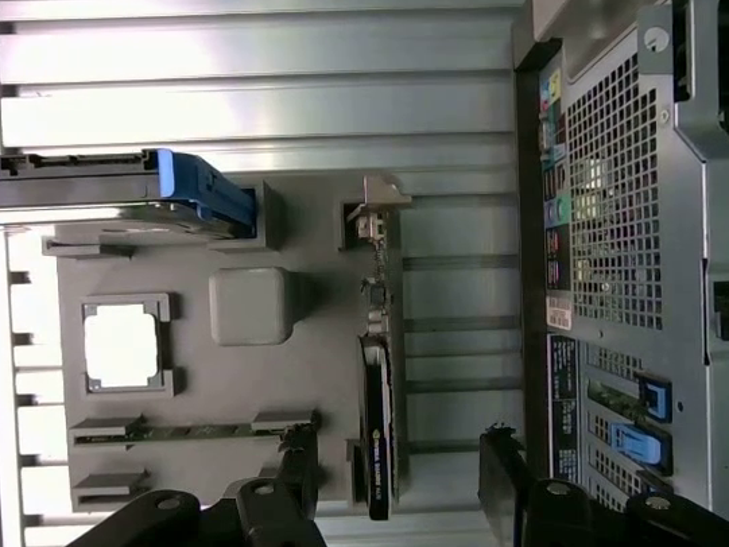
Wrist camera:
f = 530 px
What's the camera's distance to the gpu near <379, 418>?
Answer:
0.261m
the depth at point <24, 224>?
Answer:
0.196m
depth of point <603, 305>
Answer:
0.250m
How much distance separates the camera from point <531, 97>?
Answer:
0.323m
how much behind point <371, 350> is point <72, 380>
Answer:
0.068m
Measure how far point <89, 20> and point <72, 380> are from each other.
Answer:
0.232m
